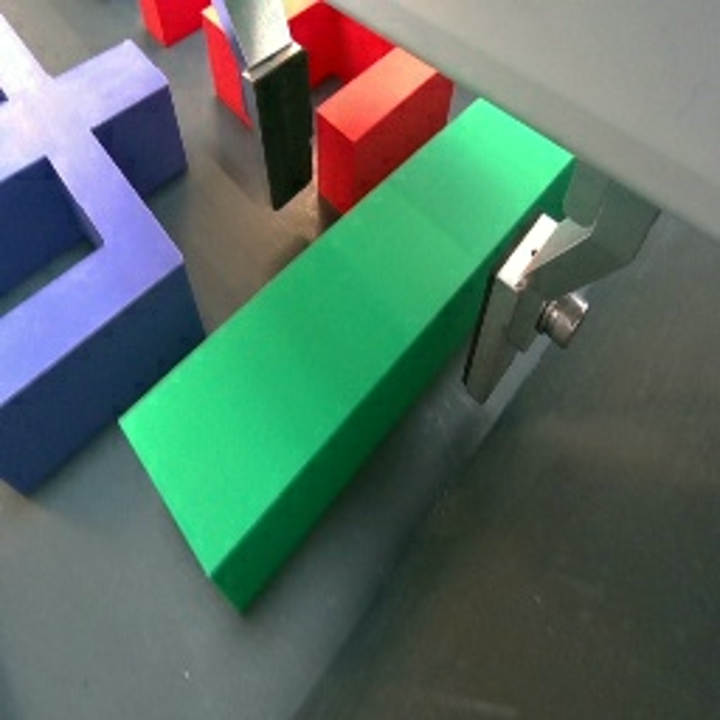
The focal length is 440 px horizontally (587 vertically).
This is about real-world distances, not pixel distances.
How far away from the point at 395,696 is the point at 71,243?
168 mm

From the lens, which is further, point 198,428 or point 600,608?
point 198,428

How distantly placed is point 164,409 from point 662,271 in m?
0.15

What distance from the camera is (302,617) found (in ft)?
0.40

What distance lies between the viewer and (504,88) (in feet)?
0.21

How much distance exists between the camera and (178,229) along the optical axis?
179mm

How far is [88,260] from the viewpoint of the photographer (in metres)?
0.13

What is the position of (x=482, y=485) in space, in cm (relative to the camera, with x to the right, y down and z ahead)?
(3.6, 2.6, 12.1)

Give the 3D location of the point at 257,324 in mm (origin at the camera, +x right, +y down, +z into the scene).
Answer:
(-25, -7, 115)

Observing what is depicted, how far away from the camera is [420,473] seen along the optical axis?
0.14m

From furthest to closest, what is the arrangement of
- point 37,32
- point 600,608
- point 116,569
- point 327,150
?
point 37,32
point 327,150
point 116,569
point 600,608

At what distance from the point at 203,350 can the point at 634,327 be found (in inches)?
4.85

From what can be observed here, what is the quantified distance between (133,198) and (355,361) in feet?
0.29

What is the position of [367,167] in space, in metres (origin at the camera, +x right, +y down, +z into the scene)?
(0.006, -0.057, 0.173)

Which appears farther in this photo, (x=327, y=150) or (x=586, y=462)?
(x=327, y=150)

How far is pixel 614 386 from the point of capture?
11.7cm

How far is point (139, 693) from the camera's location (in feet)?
0.37

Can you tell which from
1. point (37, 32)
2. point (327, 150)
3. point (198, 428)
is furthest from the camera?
point (37, 32)

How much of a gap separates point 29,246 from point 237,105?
0.10 meters

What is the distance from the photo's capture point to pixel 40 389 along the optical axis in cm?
11.8

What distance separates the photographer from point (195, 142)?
0.20 meters

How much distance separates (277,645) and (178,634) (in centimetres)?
2.7

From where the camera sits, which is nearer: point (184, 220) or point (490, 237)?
point (490, 237)
